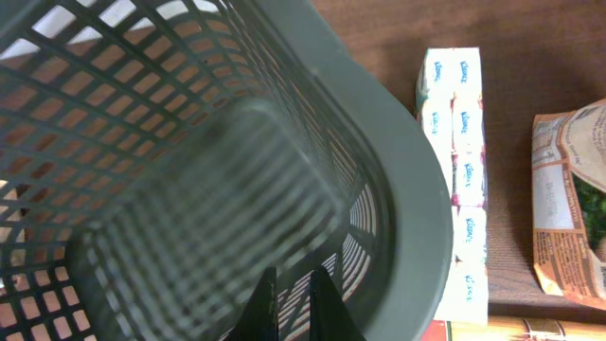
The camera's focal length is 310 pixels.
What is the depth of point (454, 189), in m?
0.301
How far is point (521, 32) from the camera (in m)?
0.374
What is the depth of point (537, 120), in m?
0.341
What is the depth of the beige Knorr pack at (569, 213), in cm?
29.2
